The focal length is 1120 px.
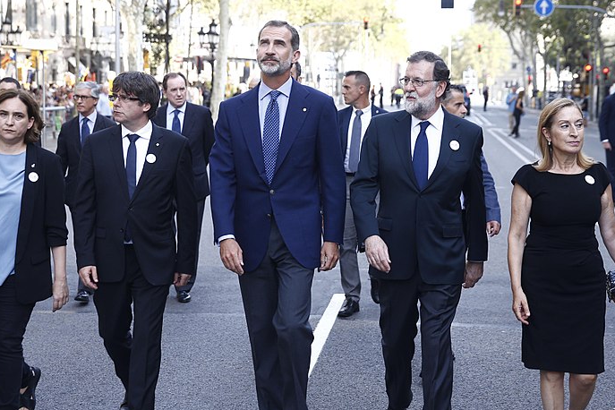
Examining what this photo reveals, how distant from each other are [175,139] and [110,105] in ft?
86.2

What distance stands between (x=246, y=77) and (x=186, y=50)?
13.4 meters

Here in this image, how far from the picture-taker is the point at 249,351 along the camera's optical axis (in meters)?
7.36

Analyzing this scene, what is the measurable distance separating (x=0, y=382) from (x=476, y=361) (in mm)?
3157

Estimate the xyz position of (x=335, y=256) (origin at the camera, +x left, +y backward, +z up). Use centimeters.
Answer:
(-13, -521, -24)

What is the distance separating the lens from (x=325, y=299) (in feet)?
30.4

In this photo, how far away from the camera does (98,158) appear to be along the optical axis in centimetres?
541

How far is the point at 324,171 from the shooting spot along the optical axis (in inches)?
208

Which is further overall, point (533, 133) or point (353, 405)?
point (533, 133)

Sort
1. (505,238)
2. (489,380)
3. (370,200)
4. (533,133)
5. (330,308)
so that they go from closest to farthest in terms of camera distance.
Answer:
(370,200)
(489,380)
(330,308)
(505,238)
(533,133)

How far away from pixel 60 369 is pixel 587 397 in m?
3.34

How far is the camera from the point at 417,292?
5276 mm

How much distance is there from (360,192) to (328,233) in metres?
0.24

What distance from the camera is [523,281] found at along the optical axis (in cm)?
504

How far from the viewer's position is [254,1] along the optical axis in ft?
223

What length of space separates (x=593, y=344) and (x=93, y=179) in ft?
8.09

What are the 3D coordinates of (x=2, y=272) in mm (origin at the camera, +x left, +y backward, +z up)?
(1437, -5229, -318)

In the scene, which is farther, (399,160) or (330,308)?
(330,308)

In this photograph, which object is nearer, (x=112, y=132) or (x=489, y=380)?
(x=112, y=132)

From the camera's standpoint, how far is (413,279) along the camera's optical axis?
5237 millimetres

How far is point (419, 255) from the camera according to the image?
5.17 metres

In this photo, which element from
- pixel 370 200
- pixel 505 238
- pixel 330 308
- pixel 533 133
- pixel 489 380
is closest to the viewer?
pixel 370 200

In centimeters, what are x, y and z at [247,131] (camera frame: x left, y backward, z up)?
(28, -526, 35)
